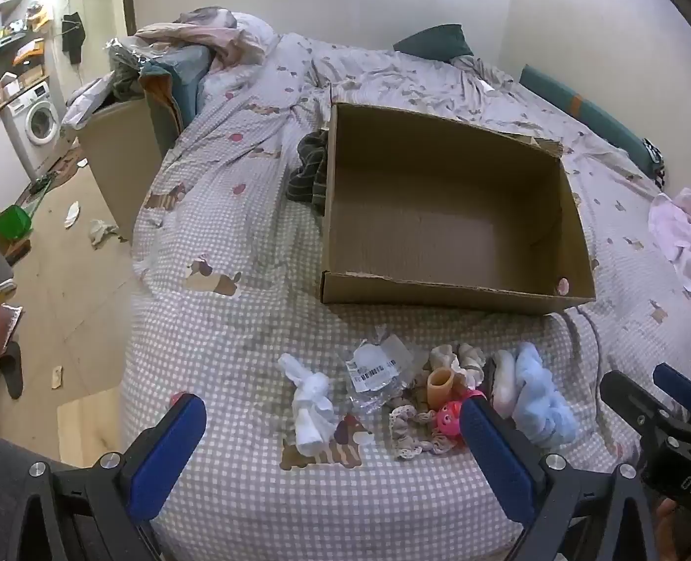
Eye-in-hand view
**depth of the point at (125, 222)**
86.2 cm.

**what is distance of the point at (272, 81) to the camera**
62.9 cm.

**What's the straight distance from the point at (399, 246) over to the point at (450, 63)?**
160.9 cm.

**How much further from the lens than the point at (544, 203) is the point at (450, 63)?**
97.0 cm.

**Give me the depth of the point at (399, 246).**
33.8 cm.

